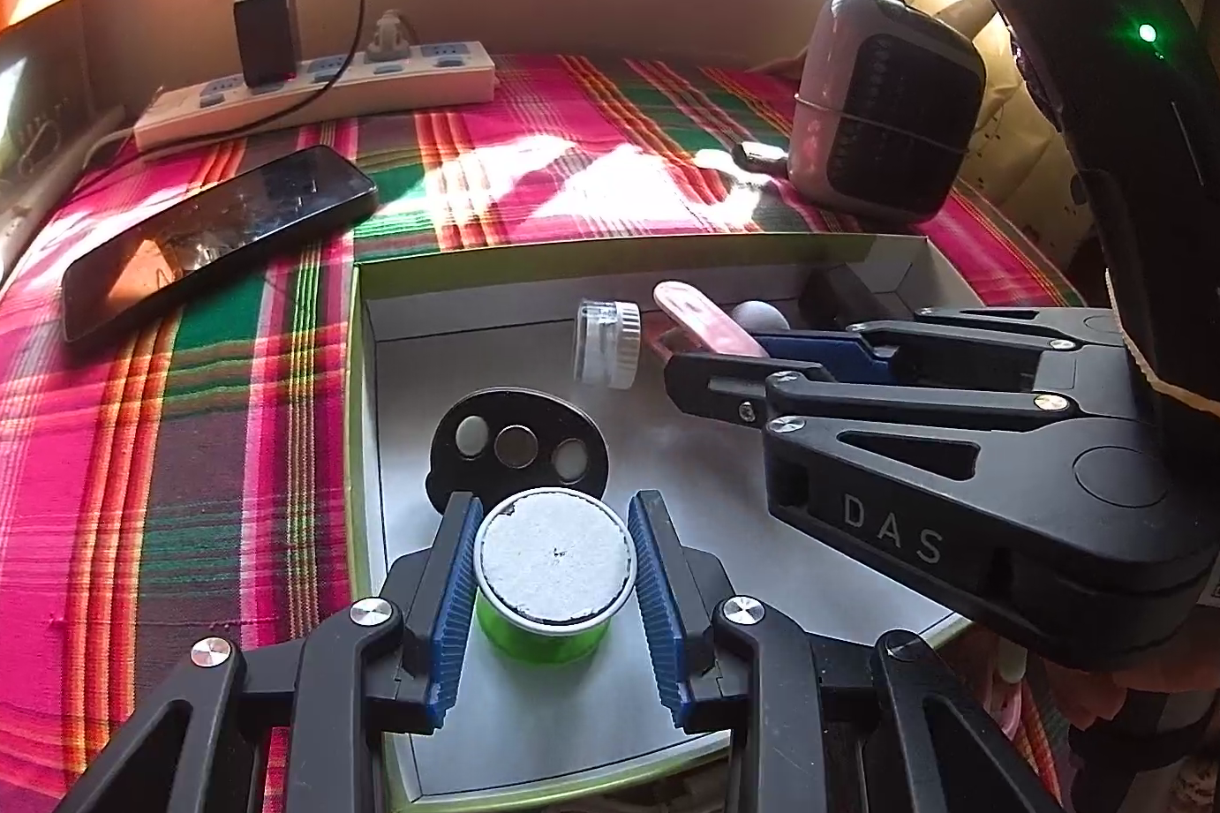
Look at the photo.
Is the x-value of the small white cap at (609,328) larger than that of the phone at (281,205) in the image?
Yes
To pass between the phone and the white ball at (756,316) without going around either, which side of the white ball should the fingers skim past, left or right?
Left
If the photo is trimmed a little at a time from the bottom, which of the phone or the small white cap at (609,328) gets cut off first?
The small white cap
